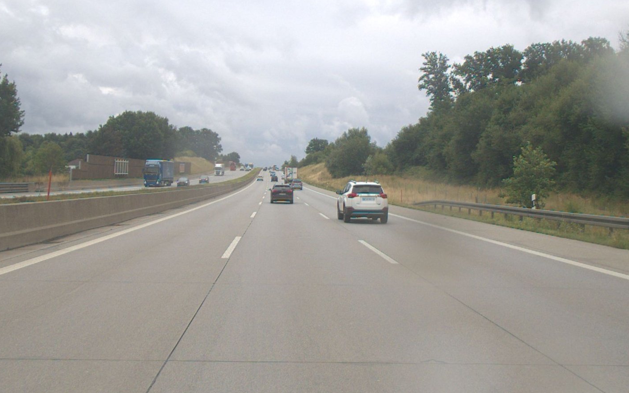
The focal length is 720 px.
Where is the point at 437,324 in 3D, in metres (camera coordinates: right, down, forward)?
(1.38, 1.38, 8.16)

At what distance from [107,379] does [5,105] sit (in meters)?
71.4

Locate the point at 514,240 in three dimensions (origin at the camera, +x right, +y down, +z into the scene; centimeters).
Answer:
(569, 121, 2062)

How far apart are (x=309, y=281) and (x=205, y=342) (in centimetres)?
449

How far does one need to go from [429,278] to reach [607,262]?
5.21 metres

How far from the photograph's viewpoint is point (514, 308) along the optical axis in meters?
9.24

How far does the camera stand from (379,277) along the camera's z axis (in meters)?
12.2

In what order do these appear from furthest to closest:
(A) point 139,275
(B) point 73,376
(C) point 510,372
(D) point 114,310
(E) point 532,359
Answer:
(A) point 139,275
(D) point 114,310
(E) point 532,359
(C) point 510,372
(B) point 73,376

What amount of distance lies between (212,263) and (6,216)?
551 centimetres

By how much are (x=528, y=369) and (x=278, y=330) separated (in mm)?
2649

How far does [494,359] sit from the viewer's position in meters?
6.53

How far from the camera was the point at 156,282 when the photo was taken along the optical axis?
11.0 meters

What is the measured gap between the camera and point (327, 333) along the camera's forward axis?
753 cm

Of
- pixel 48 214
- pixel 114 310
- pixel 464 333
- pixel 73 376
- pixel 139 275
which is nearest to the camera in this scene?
pixel 73 376

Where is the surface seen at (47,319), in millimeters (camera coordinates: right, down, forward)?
(-2953, 1300, 7878)

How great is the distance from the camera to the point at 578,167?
6710 cm

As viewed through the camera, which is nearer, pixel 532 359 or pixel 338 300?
pixel 532 359

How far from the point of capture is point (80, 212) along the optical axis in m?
22.0

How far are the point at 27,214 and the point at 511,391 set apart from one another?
47.5 feet

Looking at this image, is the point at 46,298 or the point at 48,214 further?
the point at 48,214

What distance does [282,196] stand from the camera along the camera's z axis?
51.8 metres

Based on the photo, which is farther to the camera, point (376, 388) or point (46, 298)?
point (46, 298)

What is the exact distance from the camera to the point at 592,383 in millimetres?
5706
